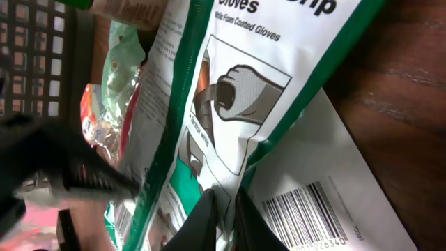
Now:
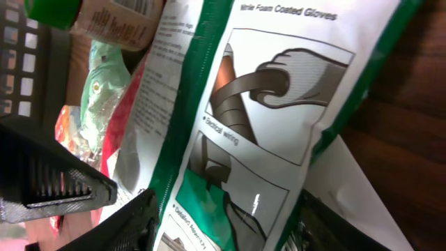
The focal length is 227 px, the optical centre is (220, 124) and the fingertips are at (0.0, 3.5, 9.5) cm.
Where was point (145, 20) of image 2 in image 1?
[156, 0]
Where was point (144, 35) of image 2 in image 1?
[156, 14]
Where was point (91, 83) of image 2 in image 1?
[110, 61]
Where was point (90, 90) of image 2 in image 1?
[110, 68]
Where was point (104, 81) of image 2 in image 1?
[121, 59]
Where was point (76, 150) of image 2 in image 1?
[98, 125]
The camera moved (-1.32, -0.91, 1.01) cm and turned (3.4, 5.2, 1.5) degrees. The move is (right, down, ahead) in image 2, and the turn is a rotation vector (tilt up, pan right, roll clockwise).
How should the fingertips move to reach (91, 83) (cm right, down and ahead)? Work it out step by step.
Match in image 1: (110, 61)
Lens distortion: small
Corrected for the turn = (110, 61) rotated by (-3.4, -5.2, -1.5) degrees = (84, 76)
Shift in x = 84 - 91 = -7 px, too small to triangulate
Estimated depth ≈ 21.6 cm
Right of the camera ≈ -12.4 cm
Down from the camera ≈ -4.0 cm
Offset = (right, down, depth) - fingertips = (-12.4, -4.0, 21.6) - (0.0, 3.5, 9.5) = (-12.4, -7.5, 12.1) cm
If I closed now, would that point be between the fingertips? no
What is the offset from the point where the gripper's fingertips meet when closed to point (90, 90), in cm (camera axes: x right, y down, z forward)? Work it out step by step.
Match in image 1: (110, 68)
Lens distortion: small
Corrected for the turn = (110, 68) rotated by (-3.4, -5.2, -1.5) degrees = (84, 83)
Shift in y = 83 - 90 = -7 px, too small to triangulate
Estimated depth ≈ 21.7 cm
Right of the camera ≈ -12.6 cm
Down from the camera ≈ -3.2 cm
Offset = (right, down, depth) - fingertips = (-12.6, -3.2, 21.7) - (0.0, 3.5, 9.5) = (-12.6, -6.7, 12.2) cm
If I closed now, would that point be between the fingertips? no
